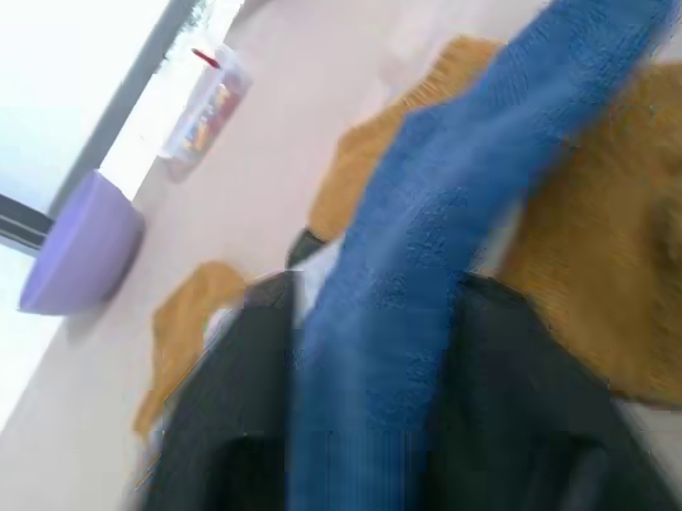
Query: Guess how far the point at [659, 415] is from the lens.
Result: 3.5 in.
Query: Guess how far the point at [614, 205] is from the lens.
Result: 3.9 in.
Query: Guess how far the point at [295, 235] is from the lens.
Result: 8.5 in.
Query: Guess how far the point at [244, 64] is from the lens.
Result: 15.8 in.
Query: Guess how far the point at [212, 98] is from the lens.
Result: 14.6 in.
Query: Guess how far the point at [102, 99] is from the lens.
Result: 24.4 in.
